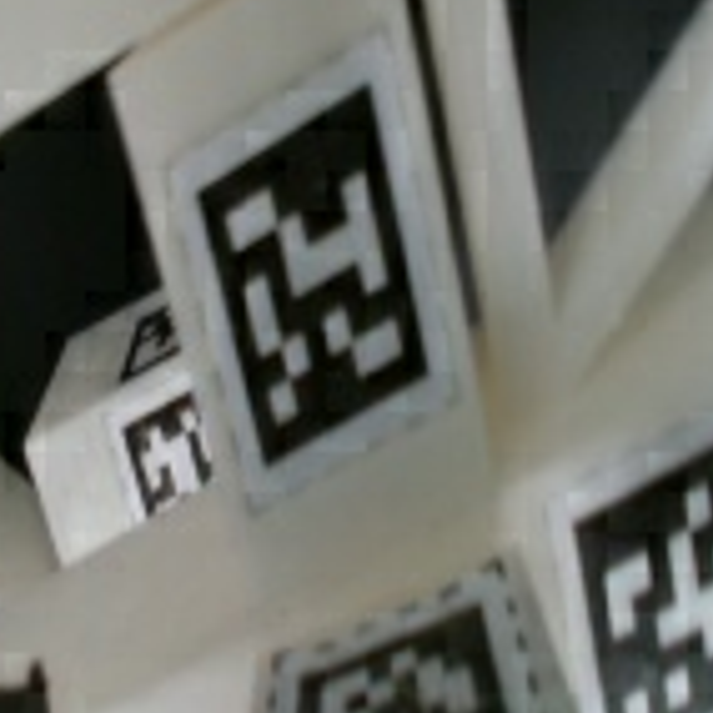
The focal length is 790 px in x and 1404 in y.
In terms of depth, which comes first from the camera: the white slab @ 318,273 or the spot at 655,27?
(A) the spot at 655,27
(B) the white slab @ 318,273
(B) the white slab @ 318,273
Estimate the camera's range to the spot at 374,469.
(A) 0.179 metres
(B) 0.093 metres
(C) 0.344 metres
(B) 0.093 metres
is the spot at 484,630 more distant from the lens than the spot at 37,499
(A) Yes
(B) No
(B) No
